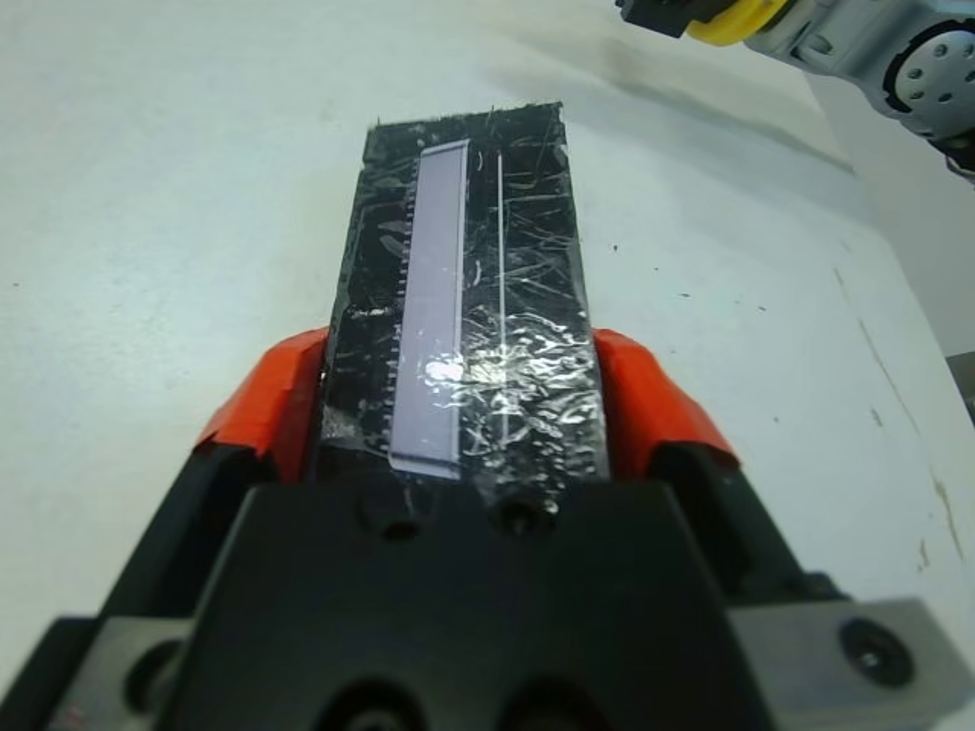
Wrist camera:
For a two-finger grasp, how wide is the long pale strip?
~0.6 inches.
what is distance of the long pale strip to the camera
~4.5 inches.
